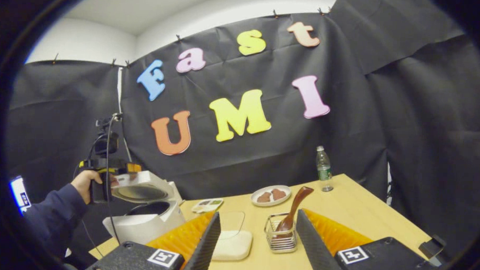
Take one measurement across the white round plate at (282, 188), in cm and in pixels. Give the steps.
Actual size ~ 19.9 cm
Opposite edges: (251, 200), (291, 191)
Size in pixels = sqrt((291 - 251)**2 + (200 - 191)**2) = 41 px
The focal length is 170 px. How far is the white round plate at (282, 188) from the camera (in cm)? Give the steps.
Distance = focal length * actual size / size in pixels = 170 * 19.9 / 41 = 82.5 cm
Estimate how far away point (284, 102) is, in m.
0.988
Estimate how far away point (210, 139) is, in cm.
103.3
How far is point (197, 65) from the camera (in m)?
1.001
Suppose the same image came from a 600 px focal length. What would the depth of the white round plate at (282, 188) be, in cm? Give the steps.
Distance = focal length * actual size / size in pixels = 600 * 19.9 / 41 = 291.2 cm
